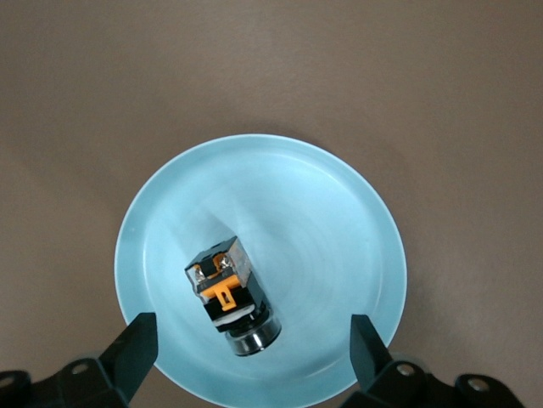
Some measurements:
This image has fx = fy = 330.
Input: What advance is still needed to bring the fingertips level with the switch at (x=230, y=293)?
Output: Around 1.2in
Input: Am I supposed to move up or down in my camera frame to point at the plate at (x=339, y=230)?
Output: Up
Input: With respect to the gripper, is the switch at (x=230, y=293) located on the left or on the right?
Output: Left
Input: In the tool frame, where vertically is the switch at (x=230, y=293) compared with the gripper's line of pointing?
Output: 0.3in up
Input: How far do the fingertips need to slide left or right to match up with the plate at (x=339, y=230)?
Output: 2.1in to the right
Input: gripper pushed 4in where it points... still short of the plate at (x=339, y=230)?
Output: No
